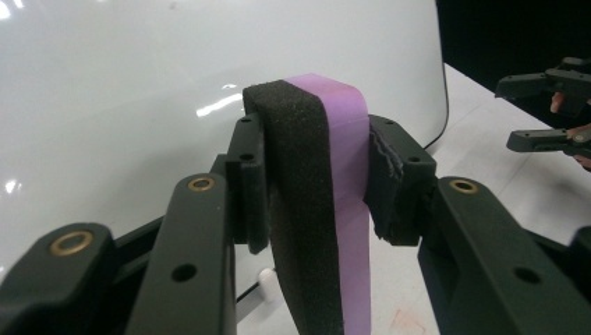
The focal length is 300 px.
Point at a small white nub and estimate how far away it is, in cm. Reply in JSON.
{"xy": [268, 275], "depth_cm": 20.3}
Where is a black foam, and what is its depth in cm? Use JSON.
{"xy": [290, 108], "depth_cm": 9.4}
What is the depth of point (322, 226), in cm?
10.5
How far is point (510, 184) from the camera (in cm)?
35.4
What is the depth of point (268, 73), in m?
0.190
